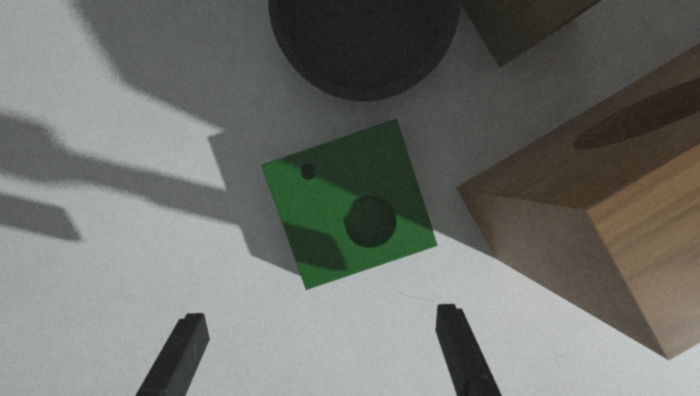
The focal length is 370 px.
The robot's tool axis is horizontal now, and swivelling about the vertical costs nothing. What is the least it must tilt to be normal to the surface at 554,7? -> 90 deg.
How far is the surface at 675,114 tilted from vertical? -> 37 deg.
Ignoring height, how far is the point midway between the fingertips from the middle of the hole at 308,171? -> 5.9cm.
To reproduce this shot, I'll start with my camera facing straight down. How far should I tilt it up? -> 4 deg.
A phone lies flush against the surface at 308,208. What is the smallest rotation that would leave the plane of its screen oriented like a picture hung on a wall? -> 90 deg.
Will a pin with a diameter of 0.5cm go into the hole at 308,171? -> Yes.
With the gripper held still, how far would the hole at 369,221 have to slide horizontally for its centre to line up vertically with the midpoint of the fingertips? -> 4.1cm.
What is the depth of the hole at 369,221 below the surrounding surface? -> 1.1cm.
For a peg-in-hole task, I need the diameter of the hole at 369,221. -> 2.4cm.
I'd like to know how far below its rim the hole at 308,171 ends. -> 0.7cm.
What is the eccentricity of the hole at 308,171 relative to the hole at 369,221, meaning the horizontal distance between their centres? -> 3.6cm.
